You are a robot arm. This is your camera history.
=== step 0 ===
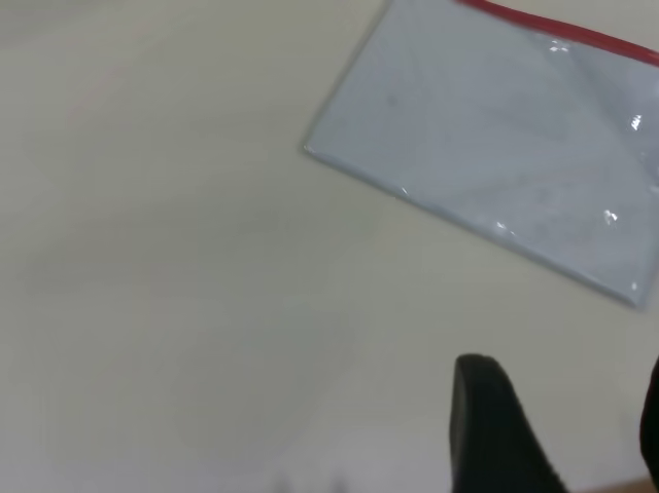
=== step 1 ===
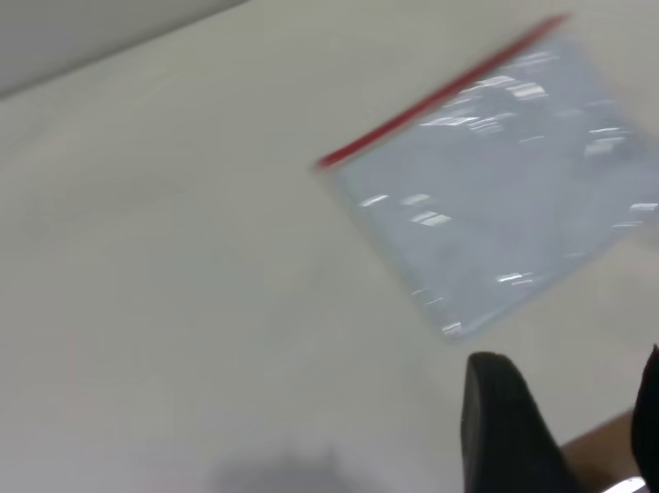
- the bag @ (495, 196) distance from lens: 26 inches
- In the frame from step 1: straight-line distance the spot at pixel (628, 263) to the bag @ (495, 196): 6 inches
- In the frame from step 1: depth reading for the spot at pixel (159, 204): 26 inches
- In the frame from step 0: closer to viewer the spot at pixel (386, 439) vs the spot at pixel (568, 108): the spot at pixel (386, 439)
